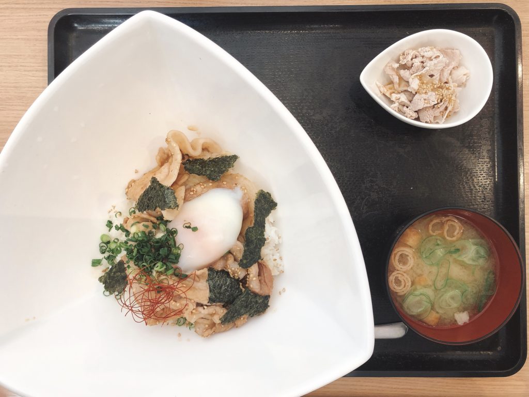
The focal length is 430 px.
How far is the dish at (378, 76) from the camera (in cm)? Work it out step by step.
Edges: (359, 79), (493, 79)
Physical span ~ 11.8 cm
Apparent span = 493 - 359 = 134 px
Distance from the camera = focal length * physical span / apparent span = 430 * 11.8 / 134 = 37.9 cm
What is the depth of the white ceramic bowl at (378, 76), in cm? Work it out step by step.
Edges: (359, 79), (493, 79)
Physical span ~ 11.8 cm
Apparent span = 493 - 359 = 134 px
Distance from the camera = focal length * physical span / apparent span = 430 * 11.8 / 134 = 37.9 cm
